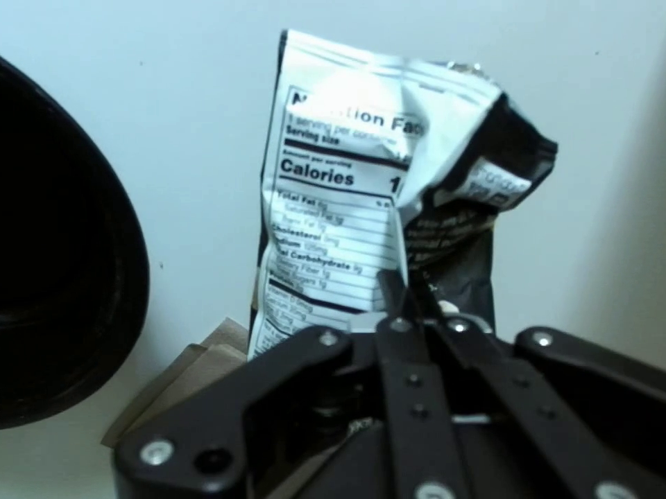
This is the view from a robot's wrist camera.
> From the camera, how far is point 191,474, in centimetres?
8.3 cm
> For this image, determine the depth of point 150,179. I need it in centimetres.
22.2 cm
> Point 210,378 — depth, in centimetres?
28.1 cm
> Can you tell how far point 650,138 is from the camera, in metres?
0.243 m
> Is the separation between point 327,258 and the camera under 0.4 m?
Yes
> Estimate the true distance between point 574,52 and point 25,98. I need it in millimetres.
208 mm
